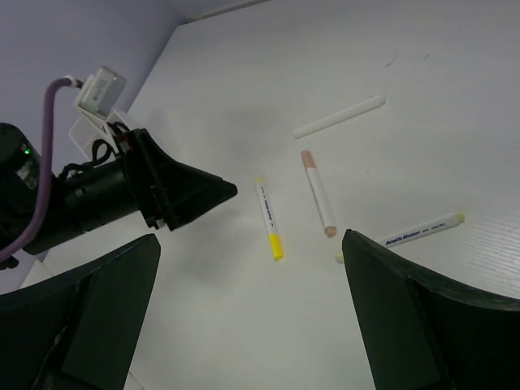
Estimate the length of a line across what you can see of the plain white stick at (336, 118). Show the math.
Real size ≈ 12.2 cm
Endpoints: (294, 136), (385, 98)
Size in pixels = sqrt((385 - 294)^2 + (136 - 98)^2) = 99 px
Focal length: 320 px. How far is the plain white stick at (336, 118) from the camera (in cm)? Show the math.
Depth = focal length * real size / size in pixels = 320 * 12.2 / 99 = 39.4 cm
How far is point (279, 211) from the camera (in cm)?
40.3
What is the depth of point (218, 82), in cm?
61.8
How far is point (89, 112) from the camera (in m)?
0.275
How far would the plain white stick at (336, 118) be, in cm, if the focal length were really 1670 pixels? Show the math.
Depth = focal length * real size / size in pixels = 1670 * 12.2 / 99 = 205.8 cm
